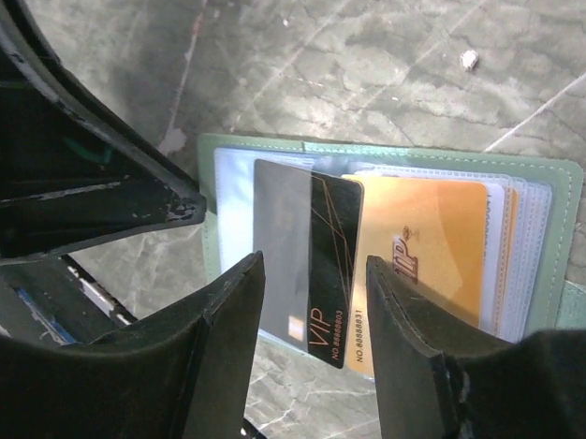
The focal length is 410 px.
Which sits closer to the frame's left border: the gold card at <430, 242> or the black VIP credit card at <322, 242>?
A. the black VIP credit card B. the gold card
A
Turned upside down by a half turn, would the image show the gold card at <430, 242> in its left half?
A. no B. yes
B
